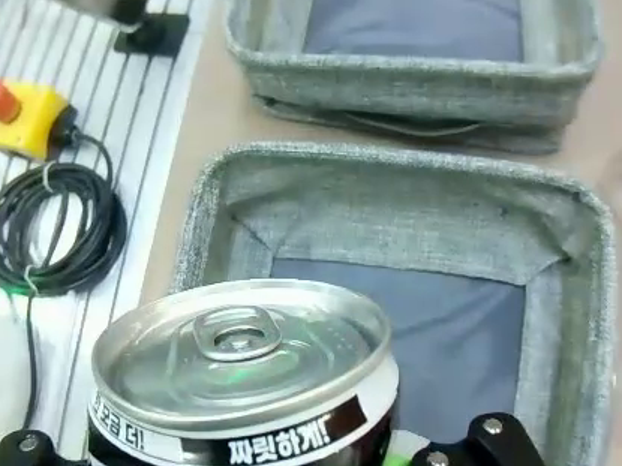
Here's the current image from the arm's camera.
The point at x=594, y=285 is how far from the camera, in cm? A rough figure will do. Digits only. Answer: 26
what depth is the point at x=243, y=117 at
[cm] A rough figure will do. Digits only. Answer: 38
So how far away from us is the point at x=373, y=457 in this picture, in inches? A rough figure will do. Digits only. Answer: 4
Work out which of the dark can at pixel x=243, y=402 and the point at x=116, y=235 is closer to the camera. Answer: dark can at pixel x=243, y=402
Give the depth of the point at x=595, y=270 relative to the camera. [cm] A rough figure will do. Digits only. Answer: 26
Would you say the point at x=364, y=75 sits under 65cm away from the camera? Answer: Yep.
